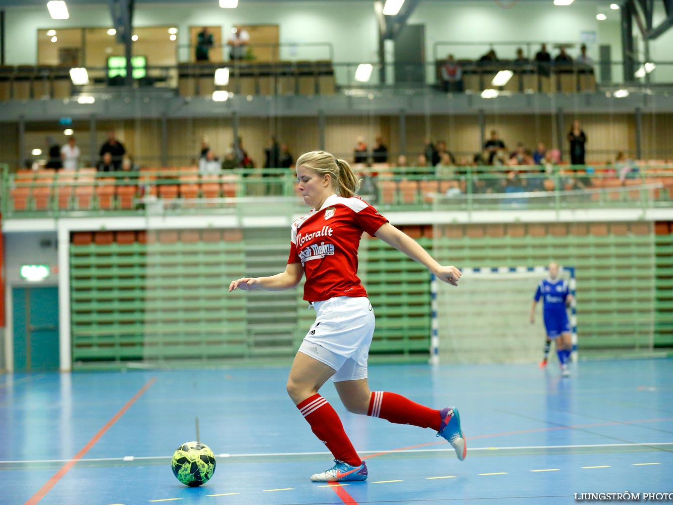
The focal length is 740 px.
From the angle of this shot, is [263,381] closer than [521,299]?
Yes

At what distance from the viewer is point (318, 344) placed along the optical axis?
439cm

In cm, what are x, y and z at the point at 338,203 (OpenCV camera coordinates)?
(1, -31, 467)

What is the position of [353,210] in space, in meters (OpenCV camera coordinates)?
(0.10, -0.26, 4.63)

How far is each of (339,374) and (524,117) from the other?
2504 centimetres

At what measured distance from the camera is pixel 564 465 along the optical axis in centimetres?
515

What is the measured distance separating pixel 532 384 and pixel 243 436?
669cm

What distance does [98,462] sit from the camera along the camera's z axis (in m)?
5.81

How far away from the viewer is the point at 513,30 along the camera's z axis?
28.8 meters

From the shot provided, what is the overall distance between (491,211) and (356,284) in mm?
15905

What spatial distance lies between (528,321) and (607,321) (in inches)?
99.6

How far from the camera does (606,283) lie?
19941 mm

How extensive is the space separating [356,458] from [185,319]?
1504cm

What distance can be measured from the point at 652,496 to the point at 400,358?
54.0ft

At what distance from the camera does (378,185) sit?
1991 cm

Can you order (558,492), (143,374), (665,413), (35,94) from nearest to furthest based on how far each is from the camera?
1. (558,492)
2. (665,413)
3. (143,374)
4. (35,94)

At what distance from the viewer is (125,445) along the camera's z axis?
6775 millimetres

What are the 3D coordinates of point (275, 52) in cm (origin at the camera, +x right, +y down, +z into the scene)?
(-223, -729, 2712)

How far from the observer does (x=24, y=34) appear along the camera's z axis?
1100 inches

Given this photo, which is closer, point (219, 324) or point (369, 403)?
point (369, 403)

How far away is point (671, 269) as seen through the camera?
2101cm

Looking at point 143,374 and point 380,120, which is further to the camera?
point 380,120

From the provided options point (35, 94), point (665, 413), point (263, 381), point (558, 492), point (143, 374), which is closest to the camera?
point (558, 492)
